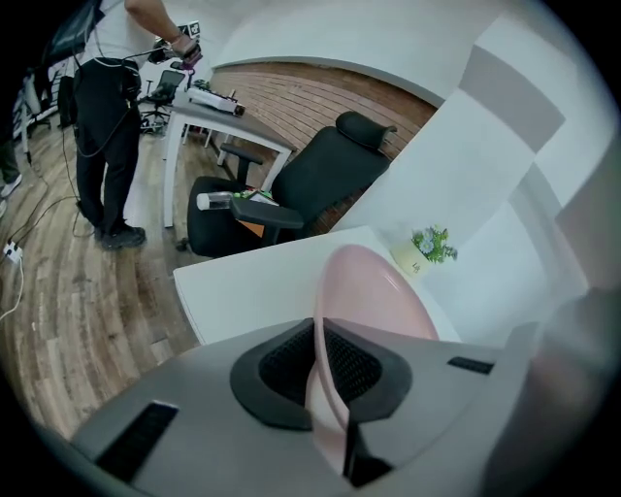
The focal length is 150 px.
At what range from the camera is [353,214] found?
0.623 m

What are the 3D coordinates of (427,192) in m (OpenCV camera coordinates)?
(0.421, -0.202, 0.440)

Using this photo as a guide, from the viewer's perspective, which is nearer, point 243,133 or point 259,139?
point 243,133

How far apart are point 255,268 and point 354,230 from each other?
297 mm

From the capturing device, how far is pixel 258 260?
0.435 feet

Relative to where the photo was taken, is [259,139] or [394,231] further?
[259,139]

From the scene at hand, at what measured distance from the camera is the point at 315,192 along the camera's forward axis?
64.5cm

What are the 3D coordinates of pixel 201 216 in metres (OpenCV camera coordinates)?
(-0.441, -0.121, 0.494)

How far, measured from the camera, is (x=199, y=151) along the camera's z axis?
1546 mm

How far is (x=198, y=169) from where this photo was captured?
4.331 feet

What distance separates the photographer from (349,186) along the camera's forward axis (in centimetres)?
56.3

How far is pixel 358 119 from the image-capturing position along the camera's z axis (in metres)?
0.568

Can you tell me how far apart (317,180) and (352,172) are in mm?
168

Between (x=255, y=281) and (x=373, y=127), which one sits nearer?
(x=255, y=281)

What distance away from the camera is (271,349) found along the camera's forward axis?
0.066m

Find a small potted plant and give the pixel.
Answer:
[431, 245]

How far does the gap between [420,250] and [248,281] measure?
1.466 ft

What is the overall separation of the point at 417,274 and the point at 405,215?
0.227 meters
